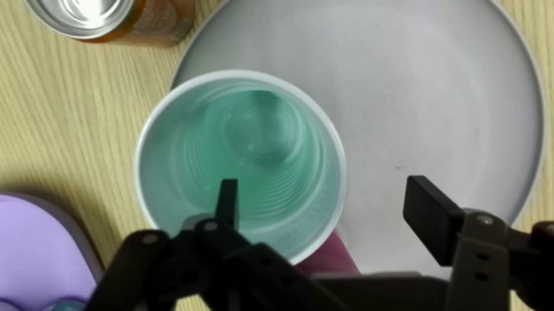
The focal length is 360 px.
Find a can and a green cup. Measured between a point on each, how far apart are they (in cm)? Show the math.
Can: pixel (129, 11), depth ~ 15.8 cm
Green cup: pixel (237, 127), depth ~ 26.8 cm
Gap across the image ~ 5.9 cm
Depth gap = 26.8 - 15.8 = 11.0 cm
Distance = sqrt(gap across the image**2 + depth gap**2) = sqrt(5.9**2 + 11.0**2) = 12.5 cm
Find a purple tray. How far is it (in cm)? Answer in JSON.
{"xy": [14, 256], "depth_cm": 31.4}
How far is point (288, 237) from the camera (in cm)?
17.8
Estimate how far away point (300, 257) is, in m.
0.161
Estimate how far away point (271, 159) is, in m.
0.272
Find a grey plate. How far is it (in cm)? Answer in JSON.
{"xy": [401, 50], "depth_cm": 24.8}
